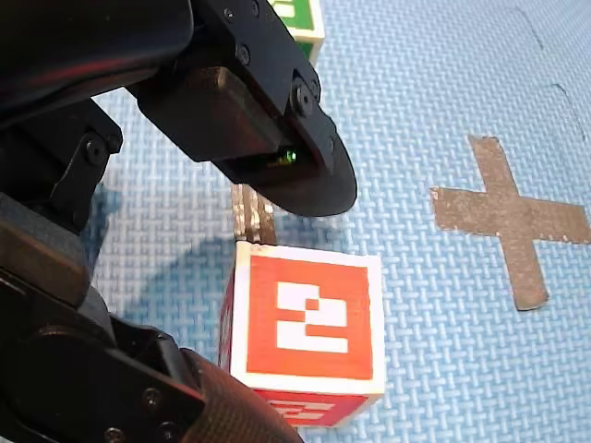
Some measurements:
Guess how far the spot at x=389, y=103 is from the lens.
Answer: Approximately 21.0 cm.
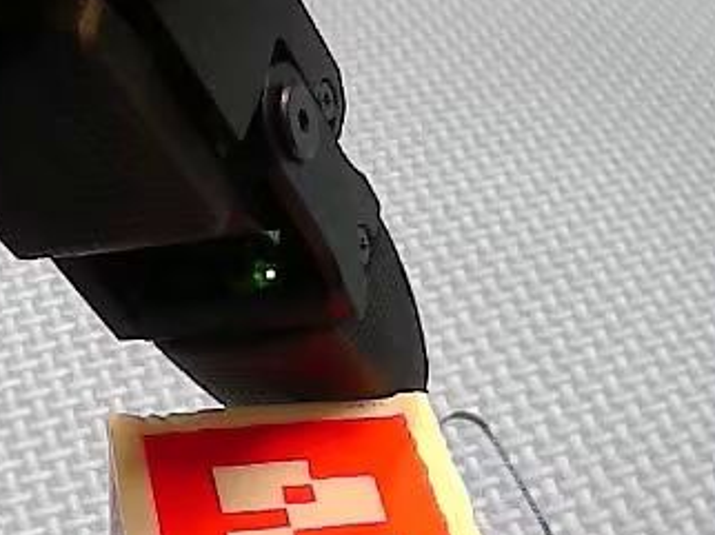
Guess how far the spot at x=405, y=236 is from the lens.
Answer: Approximately 27.8 cm.
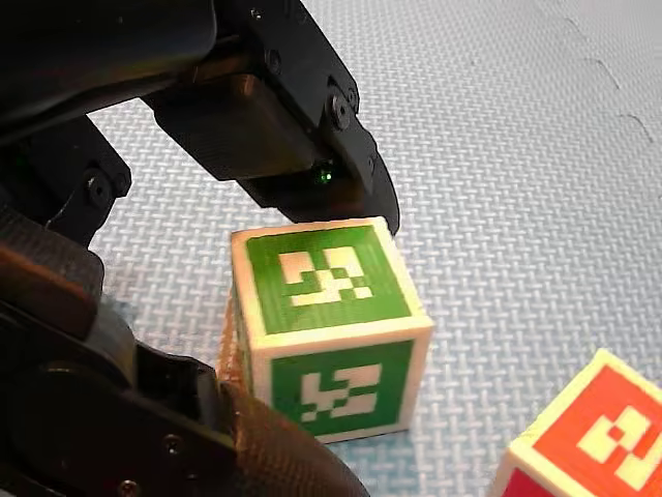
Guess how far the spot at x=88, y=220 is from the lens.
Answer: Approximately 13.1 cm.
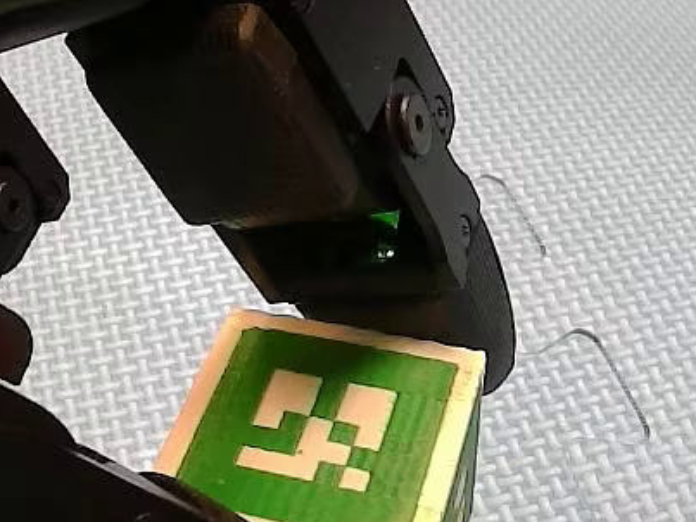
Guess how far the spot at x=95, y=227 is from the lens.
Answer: Approximately 26.5 cm.
